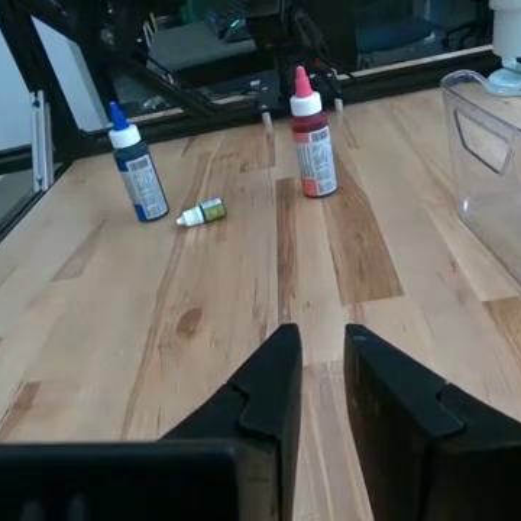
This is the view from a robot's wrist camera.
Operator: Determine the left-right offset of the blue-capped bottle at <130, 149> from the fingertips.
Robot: 15.3 centimeters left
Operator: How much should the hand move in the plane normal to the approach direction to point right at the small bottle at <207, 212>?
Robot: 7.9 centimeters left, then 6.0 centimeters down
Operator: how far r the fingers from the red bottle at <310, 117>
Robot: 35.0 centimeters
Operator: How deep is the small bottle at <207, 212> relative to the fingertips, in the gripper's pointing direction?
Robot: 35.2 centimeters
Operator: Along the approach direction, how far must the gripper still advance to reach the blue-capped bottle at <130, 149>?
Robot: 36.8 centimeters
